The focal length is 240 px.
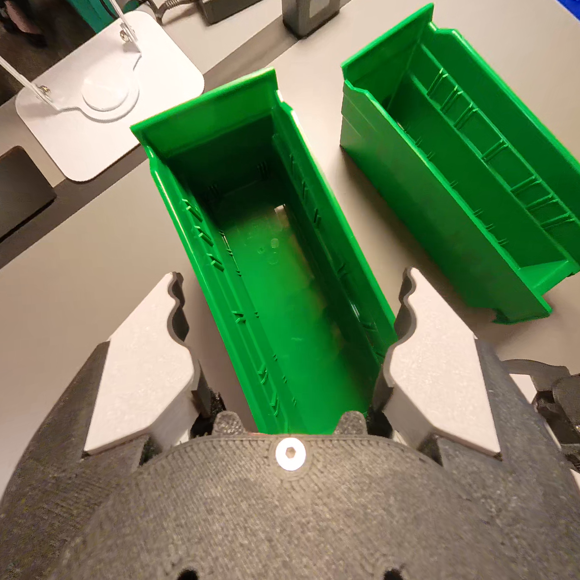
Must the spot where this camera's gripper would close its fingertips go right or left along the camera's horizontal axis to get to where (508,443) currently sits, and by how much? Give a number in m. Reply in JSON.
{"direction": "right", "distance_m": 0.050}

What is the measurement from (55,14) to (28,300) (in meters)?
2.068

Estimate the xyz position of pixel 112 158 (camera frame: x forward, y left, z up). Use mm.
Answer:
(322, 235, 174)

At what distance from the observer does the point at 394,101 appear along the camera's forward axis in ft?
1.000

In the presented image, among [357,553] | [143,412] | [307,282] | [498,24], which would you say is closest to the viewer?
[357,553]

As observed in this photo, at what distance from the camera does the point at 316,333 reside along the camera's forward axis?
0.247 meters

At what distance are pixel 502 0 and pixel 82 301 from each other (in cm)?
69.0

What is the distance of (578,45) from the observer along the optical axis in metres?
0.324

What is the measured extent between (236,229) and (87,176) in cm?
23.6

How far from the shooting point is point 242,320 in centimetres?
18.9

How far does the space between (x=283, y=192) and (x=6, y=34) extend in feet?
7.558

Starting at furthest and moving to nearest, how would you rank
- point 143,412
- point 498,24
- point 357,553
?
point 498,24, point 143,412, point 357,553

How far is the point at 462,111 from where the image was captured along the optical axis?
25.0 cm

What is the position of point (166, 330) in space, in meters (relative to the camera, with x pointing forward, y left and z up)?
(0.086, 0.044, -0.014)

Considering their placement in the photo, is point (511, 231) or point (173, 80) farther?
point (173, 80)

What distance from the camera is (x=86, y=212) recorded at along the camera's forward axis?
0.319 m

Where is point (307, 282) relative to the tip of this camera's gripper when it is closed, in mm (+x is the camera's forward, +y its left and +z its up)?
(97, -18, -8)

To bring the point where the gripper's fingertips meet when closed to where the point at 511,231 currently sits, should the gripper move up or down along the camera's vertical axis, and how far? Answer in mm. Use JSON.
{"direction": "up", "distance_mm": 51}

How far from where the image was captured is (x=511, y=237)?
0.283 meters

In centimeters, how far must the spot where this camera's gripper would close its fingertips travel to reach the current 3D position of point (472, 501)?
12.6

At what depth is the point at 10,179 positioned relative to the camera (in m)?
0.325

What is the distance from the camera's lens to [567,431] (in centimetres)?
17.8

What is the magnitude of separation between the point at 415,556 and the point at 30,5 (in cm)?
251.9

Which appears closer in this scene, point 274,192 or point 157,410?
point 157,410

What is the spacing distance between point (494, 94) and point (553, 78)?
21.3 cm

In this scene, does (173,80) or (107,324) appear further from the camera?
(173,80)

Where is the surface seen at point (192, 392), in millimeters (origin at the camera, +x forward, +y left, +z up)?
(68, 27, -29)
